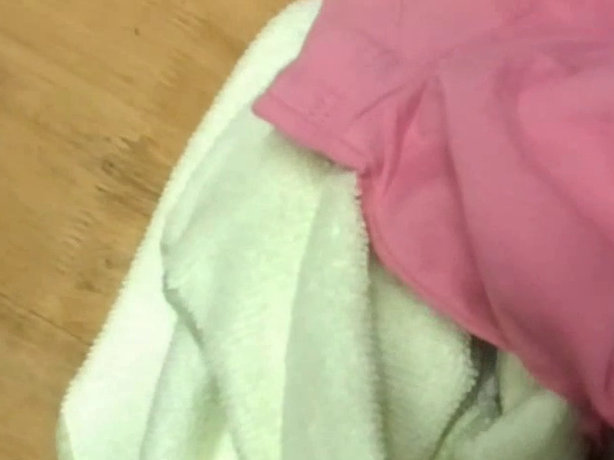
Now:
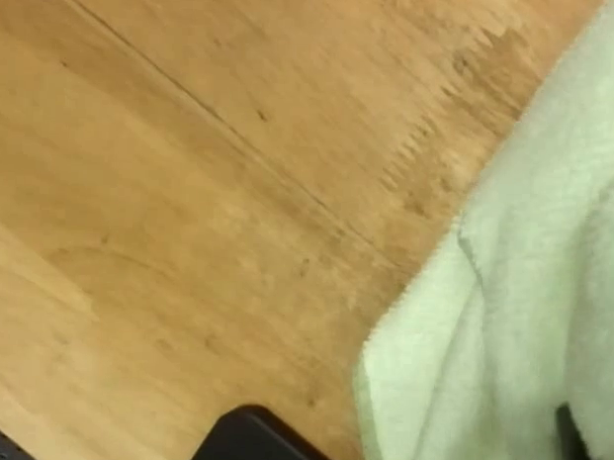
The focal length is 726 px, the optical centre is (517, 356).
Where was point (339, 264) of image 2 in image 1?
[25, 345]
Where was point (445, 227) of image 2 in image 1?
[113, 297]
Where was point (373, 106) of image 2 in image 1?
[39, 208]
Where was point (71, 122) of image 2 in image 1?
out of view
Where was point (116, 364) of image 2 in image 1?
out of view
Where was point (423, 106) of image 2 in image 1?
[82, 202]
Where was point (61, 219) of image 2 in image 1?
out of view
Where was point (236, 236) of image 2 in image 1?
out of view
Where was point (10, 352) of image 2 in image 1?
out of view
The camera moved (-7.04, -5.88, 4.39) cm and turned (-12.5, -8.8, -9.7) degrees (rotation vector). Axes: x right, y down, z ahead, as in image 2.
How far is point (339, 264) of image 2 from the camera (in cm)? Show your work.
In image 1: (25, 345)
Lens distortion: small
With the camera's turn undone = (25, 345) rotated by (12.5, 8.8, 9.7) degrees = (180, 121)
Shift in x = 180 − 339 = -159 px
Pixels from centre = 180 − 517 = -337 px
Depth = (focal length × move right − pixels from centre × move ahead) / shift = (726 × (-7.04) − (-337) × 4.39) / (-159) = (-5111.04 − (-1479.43)) / (-159) = -3631.61 / (-159) = 22.8 cm
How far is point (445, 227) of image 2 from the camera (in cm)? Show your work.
In image 1: (113, 297)
Lens distortion: small
With the camera's turn undone = (113, 297) rotated by (12.5, 8.8, 9.7) degrees = (260, 84)
Shift in x = 260 − 445 = -185 px
Pixels from centre = 260 − 517 = -257 px
Depth = (focal length × move right − pixels from centre × move ahead) / shift = (726 × (-7.04) − (-257) × 4.39) / (-185) = (-5111.04 − (-1128.23)) / (-185) = -3982.81 / (-185) = 21.5 cm
